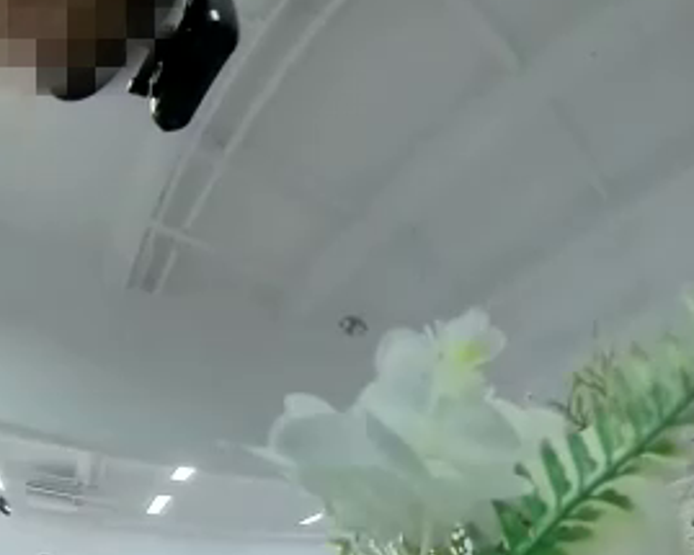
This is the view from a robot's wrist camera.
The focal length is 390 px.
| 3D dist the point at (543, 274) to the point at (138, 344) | 11.5 feet |
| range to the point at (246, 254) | 10.6 feet |
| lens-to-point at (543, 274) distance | 11.2 feet |
